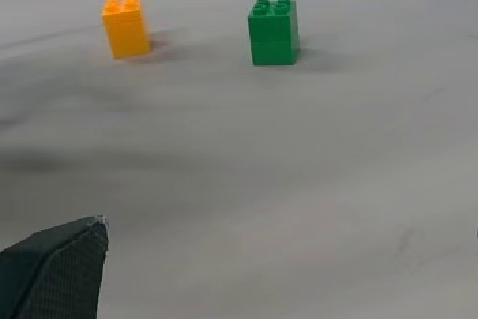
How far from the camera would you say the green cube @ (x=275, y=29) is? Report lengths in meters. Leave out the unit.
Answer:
0.374
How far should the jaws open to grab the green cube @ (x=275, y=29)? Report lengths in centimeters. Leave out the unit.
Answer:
3.5
